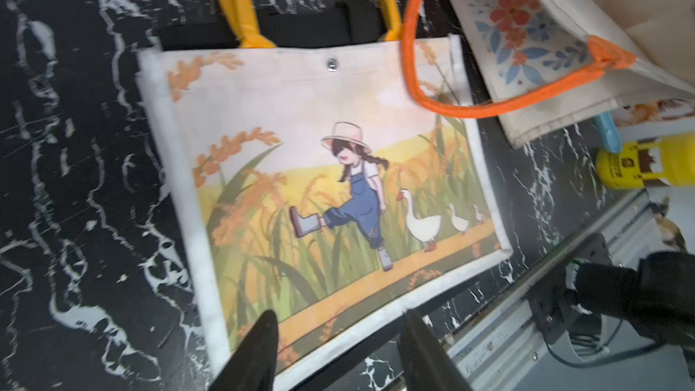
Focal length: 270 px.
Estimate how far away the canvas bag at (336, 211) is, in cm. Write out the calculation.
True span: about 24.6 cm
Edge pixels: (294, 48), (368, 335)
Span in pixels = sqrt((368 - 294)^2 + (335 - 48)^2) = 296 px
Distance from the camera = focal length * true span / span in pixels = 270 * 24.6 / 296 = 22.4 cm
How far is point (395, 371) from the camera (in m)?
0.28
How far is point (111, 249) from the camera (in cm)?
19.8
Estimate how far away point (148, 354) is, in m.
0.20
